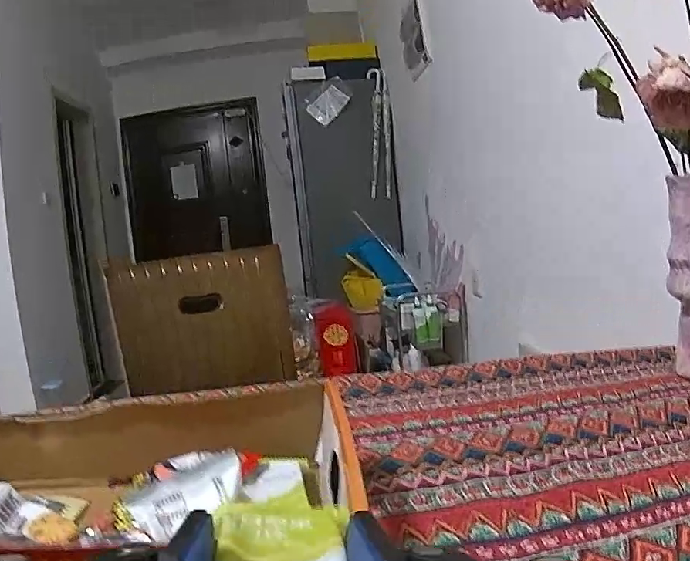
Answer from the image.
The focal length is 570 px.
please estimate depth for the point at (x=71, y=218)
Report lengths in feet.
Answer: 11.6
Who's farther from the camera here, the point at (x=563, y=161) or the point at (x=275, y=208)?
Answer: point at (x=275, y=208)
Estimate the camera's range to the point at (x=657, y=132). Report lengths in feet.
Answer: 1.9
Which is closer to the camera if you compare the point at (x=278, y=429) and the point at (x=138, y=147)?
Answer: point at (x=278, y=429)
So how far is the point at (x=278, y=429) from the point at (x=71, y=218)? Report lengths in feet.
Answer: 11.9
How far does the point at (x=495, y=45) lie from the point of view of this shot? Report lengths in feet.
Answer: 5.0
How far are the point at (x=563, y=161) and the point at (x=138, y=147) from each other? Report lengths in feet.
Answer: 13.9
